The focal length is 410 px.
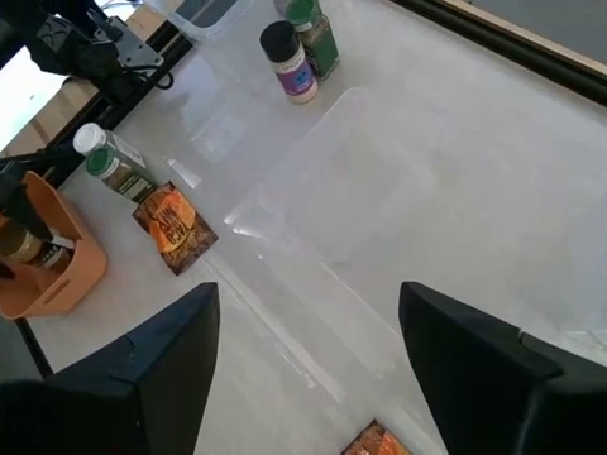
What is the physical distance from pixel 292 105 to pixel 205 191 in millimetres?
176

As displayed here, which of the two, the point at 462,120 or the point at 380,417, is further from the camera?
the point at 462,120

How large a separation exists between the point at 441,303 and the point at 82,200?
686mm

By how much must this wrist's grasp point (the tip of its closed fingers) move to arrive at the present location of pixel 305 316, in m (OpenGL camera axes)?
(-0.002, -0.087, -0.383)

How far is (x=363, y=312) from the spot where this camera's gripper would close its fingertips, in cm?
38.0

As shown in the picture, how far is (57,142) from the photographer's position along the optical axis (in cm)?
69.9

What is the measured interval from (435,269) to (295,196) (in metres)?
0.196

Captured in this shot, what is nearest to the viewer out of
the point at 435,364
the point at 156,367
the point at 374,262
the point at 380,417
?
the point at 156,367

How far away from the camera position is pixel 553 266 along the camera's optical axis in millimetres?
439

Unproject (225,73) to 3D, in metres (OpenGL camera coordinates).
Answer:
(-0.124, 0.245, -0.648)

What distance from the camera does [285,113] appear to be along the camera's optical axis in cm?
59.2

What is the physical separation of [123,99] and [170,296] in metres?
0.350

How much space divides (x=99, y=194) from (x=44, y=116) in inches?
9.26

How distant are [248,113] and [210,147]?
0.250 feet

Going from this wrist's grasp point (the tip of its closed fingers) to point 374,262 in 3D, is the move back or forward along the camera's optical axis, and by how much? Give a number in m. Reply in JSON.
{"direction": "forward", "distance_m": 0.381}

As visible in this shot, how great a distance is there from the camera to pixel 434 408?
9.0 centimetres

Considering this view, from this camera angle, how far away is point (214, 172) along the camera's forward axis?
0.595 metres

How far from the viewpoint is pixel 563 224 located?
449mm

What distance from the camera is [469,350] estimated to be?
77 mm

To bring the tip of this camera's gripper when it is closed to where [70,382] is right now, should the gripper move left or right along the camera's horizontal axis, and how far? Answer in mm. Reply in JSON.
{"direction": "left", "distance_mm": 37}

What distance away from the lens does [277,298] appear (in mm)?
508

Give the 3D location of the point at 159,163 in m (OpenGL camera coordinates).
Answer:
(-0.224, 0.100, -0.629)

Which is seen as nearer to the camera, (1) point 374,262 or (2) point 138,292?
(1) point 374,262

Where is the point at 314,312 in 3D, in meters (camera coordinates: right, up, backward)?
(0.012, -0.101, -0.491)

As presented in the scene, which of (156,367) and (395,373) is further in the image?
(395,373)

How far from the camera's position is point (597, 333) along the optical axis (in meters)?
0.408

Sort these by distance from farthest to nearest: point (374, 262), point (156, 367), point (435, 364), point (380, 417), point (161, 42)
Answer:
point (161, 42) → point (374, 262) → point (380, 417) → point (435, 364) → point (156, 367)
